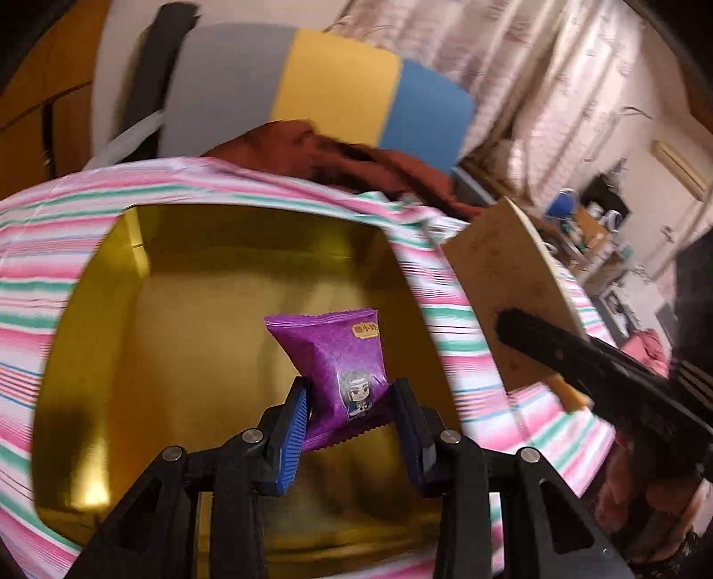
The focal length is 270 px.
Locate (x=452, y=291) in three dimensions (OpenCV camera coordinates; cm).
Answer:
(13.3, -2.7, 34.0)

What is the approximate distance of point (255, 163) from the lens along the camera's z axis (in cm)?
42.5

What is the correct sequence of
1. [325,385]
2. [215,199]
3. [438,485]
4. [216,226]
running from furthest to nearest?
[215,199] → [216,226] → [325,385] → [438,485]

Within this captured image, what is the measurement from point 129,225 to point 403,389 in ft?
0.921

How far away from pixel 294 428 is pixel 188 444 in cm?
11.2

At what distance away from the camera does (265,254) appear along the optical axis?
0.272m

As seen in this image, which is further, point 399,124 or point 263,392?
point 399,124

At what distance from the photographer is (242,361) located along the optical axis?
0.641 ft

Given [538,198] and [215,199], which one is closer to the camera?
[215,199]

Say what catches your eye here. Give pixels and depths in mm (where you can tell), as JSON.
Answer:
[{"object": "purple snack packet", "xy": [332, 356], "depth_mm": 114}, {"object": "gold box", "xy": [80, 356]}]

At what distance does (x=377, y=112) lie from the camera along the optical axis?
76.1cm

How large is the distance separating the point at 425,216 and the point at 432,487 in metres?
0.414

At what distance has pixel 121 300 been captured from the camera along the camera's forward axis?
0.184m

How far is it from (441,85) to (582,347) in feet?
3.674

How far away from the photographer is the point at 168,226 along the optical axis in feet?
0.726

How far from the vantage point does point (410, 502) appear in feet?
0.539

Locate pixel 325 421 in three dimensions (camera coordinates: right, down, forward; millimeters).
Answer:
(-10, 45, 106)

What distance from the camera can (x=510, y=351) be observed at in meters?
0.127
